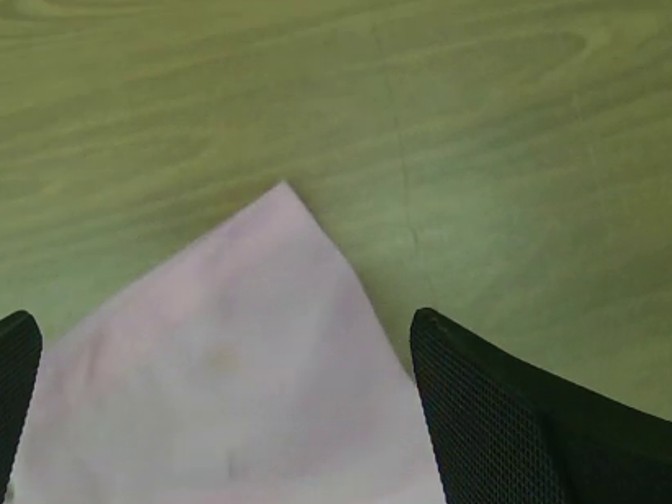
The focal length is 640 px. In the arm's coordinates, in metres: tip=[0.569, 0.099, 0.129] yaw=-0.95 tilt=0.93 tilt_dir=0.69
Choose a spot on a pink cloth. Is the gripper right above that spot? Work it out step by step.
Pink cloth: at (226, 467)
Going straight down, the gripper lands at: (254, 305)
Error right in the image ≈ -0.012 m
Error up in the image ≈ -0.064 m
Image right, in the arm's axes = (cos(yaw), sin(yaw)) = (cos(-0.95), sin(-0.95)) = (0.582, -0.813)
Image up, in the arm's axes = (-sin(yaw), cos(yaw)) = (0.813, 0.582)
Move = error right · image right + error up · image up = -0.012 · (0.582, -0.813) + (-0.064) · (0.813, 0.582) = (-0.059, -0.027) m
New position = tip + move = (0.569, 0.099) + (-0.059, -0.027) = (0.510, 0.072) m
Distance to move = √((-0.059)² + (-0.027)²) = 0.065 m
Lined up (within 0.02 m)? 0.065 ≥ 0.02, so no
